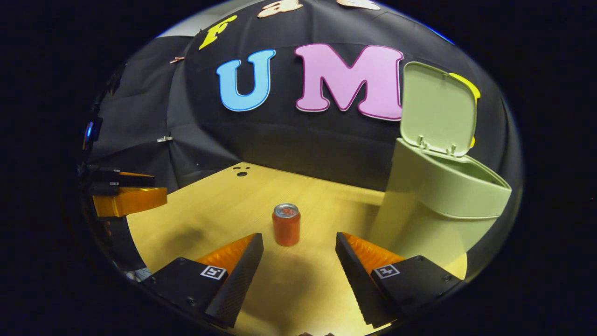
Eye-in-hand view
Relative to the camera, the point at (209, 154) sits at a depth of 821 millimetres.
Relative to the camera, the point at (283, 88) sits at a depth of 465 millimetres.
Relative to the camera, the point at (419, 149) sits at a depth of 223 millimetres.
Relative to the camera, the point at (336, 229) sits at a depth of 399 millimetres.
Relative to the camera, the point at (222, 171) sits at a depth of 780 millimetres.
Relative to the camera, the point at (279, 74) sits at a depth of 434 millimetres.
